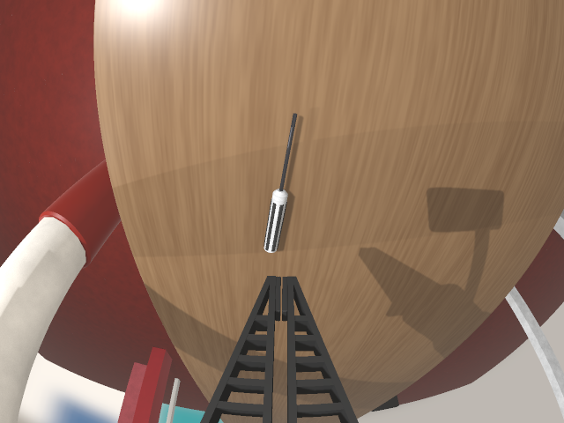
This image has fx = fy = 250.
Is the point at [373, 167] nearer the camera than the point at [127, 273] is? Return JSON.
=> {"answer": true}
For the log: distance between the screwdriver seen at [278, 203] and the point at [510, 166]? Use centimeters. Return JSON.
=> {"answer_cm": 25.9}
If you stretched a string from the point at [330, 344] straight to the point at [144, 273], how long would it be? Use centimeters. Return JSON.
=> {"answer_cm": 30.0}
Along the camera's viewing axis, how much farther is the point at [144, 273] than the screwdriver seen at [278, 203]? Use centimeters. Return JSON.
=> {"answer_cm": 6.9}
From this vantage point, how far off is the point at [330, 344]? Use centimeters. Return JSON.
=> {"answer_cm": 37.1}
